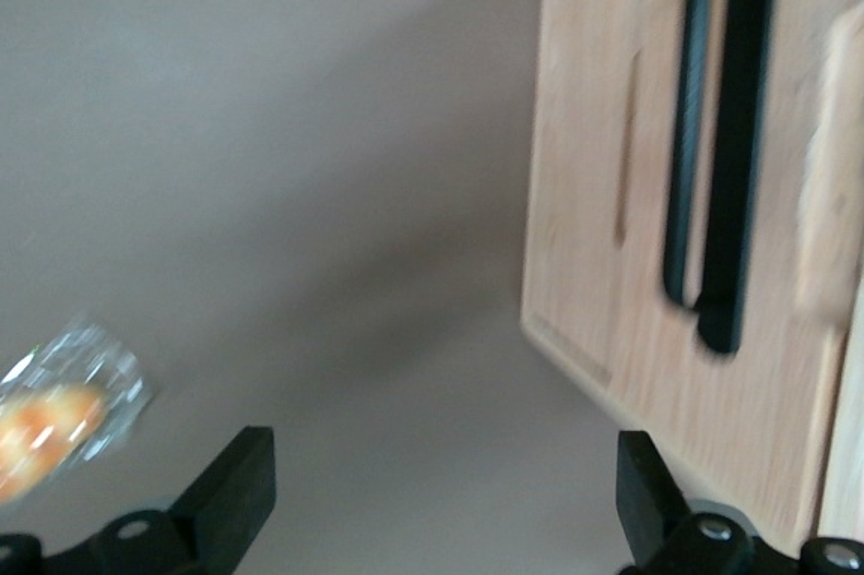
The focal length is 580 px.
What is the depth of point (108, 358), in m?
0.416
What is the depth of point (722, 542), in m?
0.098
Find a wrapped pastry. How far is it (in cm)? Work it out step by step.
Location: (53, 416)
Edge pixels: (24, 355), (85, 462)
Span in pixels = sqrt((85 - 24)^2 + (462 - 355)^2) = 123 px
Physical span ≈ 8.5 cm
Distance from the camera = focal length * physical span / span in pixels = 580 * 8.5 / 123 = 40.1 cm
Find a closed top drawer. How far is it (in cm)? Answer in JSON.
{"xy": [646, 155], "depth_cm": 33.8}
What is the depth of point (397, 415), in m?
0.498
